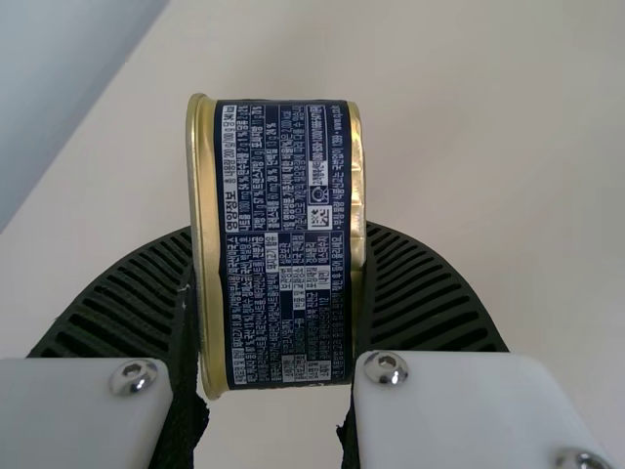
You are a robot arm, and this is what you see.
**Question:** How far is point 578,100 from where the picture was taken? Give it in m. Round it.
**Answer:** 0.26 m

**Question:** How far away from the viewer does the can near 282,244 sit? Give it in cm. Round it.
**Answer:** 10 cm

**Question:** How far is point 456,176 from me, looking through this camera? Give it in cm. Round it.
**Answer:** 28 cm

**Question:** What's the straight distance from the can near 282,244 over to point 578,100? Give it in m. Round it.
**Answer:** 0.27 m

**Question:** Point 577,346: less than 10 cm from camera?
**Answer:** No

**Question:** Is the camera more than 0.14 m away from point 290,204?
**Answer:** No

